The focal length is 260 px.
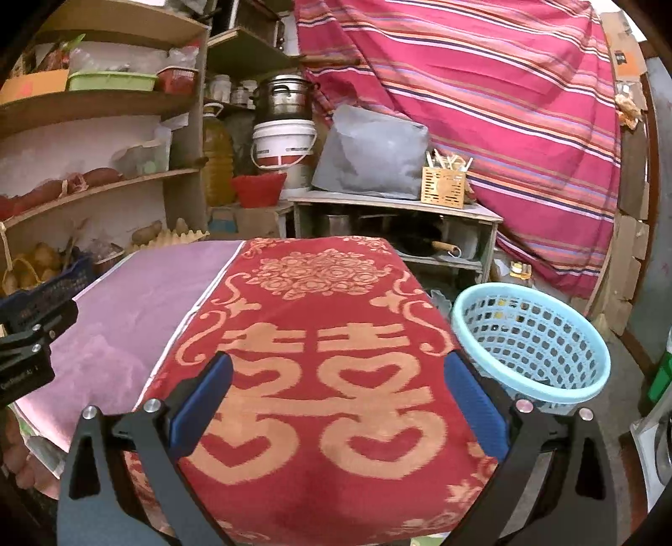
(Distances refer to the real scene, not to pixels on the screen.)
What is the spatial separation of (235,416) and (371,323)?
0.627ft

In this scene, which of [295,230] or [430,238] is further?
[295,230]

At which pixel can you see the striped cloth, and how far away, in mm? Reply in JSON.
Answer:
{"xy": [483, 84], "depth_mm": 812}

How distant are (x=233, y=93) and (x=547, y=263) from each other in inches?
73.90

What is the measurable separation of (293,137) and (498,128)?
0.94 m

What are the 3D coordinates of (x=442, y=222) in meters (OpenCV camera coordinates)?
(0.435, -0.221, 0.996)

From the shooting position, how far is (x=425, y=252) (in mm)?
891

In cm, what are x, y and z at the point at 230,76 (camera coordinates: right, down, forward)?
(-58.8, -109.9, 102.1)

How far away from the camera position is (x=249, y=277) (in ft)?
1.42

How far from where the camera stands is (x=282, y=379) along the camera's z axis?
0.22 meters

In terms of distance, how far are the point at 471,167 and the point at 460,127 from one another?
193 mm

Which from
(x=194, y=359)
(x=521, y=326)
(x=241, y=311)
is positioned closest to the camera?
(x=194, y=359)

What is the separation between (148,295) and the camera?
0.36 m

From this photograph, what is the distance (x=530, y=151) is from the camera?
85.9 cm

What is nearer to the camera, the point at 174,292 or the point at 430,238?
the point at 174,292

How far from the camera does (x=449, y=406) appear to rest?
18.6 cm

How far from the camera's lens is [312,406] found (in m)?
0.20

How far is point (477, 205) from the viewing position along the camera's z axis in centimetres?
94.1
